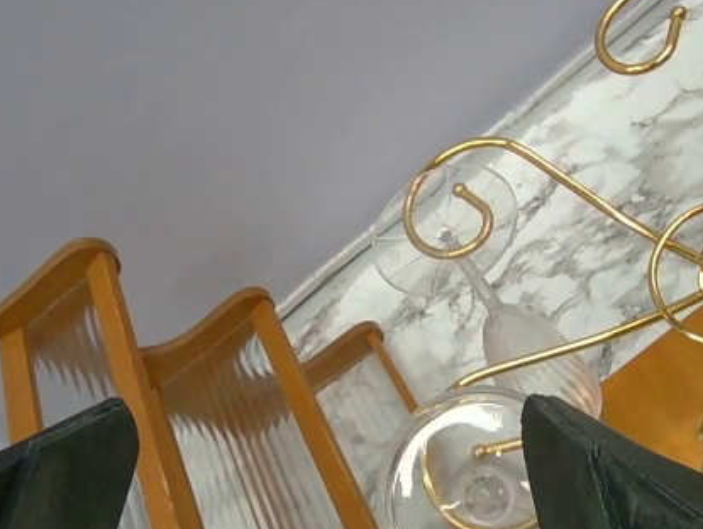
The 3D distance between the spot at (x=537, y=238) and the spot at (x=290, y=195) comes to 10 inches.
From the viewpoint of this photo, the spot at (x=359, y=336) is 25 inches away.
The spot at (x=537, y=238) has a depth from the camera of 25 inches.
